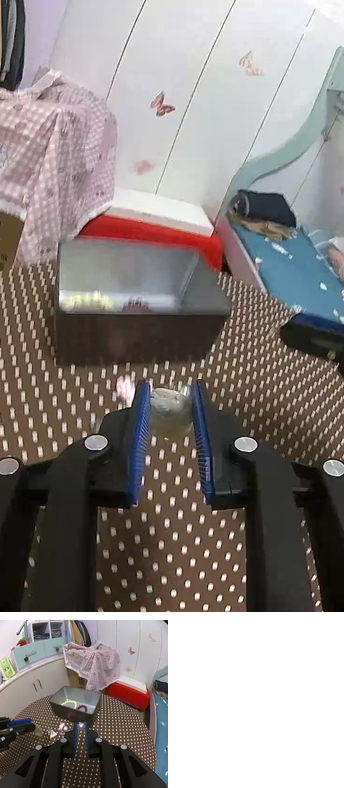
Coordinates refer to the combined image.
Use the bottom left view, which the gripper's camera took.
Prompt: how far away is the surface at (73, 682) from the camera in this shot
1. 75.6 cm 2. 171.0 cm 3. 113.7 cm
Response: 3.

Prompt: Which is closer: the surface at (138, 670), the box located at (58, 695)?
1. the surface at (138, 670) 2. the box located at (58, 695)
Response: 2.

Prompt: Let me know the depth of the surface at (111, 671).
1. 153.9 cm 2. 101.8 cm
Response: 2.

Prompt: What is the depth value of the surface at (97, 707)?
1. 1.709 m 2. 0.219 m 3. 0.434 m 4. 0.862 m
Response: 2.

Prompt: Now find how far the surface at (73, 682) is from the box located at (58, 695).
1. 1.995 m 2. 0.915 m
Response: 2.

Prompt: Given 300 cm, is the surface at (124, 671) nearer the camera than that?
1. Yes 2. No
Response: 1.

